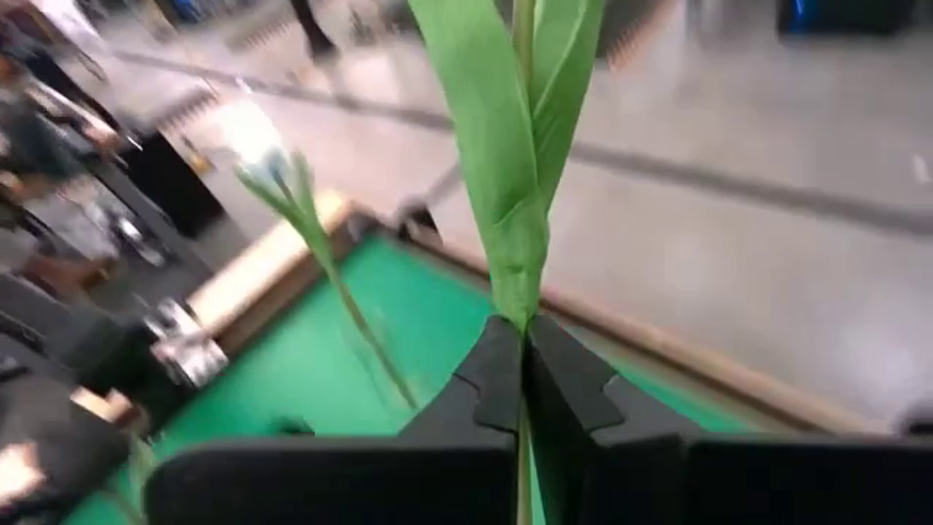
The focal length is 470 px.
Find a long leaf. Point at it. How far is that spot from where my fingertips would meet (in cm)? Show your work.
Where the fingertips would meet: at (510, 340), depth ≈ 10.9 cm
Long leaf: at (471, 53), depth ≈ 9.1 cm
Ahead = object depth - fingertip depth = 9.1 - 10.9 = -1.8 cm
Right of the fingertips ≈ -0.9 cm
Down from the fingertips ≈ -5.8 cm
Total distance = sqrt(ahead^2 + right^2 + down^2) = sqrt((-1.8)^2 + (-0.9)^2 + (-5.8)^2) = 6.1 cm
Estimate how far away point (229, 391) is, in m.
0.634
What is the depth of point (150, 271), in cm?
227.8
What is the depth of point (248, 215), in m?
2.588
